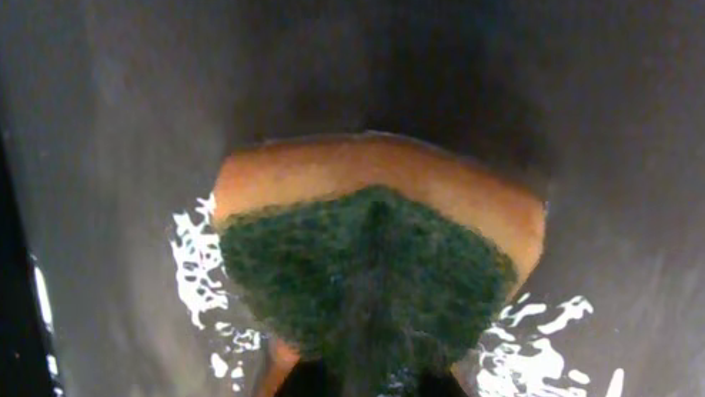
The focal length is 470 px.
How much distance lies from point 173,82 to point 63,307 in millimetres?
64

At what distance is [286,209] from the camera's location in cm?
8.1

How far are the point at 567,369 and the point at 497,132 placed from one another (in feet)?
0.185

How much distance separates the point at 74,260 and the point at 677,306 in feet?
0.434

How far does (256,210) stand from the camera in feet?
0.269

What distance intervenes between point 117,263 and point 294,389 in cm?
6.2

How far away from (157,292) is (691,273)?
0.115 metres

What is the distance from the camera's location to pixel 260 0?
8.4 centimetres

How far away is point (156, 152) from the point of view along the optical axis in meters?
0.097

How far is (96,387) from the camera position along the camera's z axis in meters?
0.123

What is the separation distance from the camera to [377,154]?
7.9cm

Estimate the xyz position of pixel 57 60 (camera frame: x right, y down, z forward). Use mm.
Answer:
(-58, -27, 93)

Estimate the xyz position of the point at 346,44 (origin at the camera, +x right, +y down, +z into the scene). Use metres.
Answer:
(-0.001, -0.028, 0.085)

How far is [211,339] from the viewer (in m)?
0.113

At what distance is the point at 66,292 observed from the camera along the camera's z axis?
11.3 centimetres

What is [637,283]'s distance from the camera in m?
0.093

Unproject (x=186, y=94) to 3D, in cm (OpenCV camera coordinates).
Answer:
(-3.3, -2.0, 9.2)

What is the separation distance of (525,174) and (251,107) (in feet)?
0.180

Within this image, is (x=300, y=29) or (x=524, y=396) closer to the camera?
(x=300, y=29)

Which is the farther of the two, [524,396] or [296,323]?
[524,396]
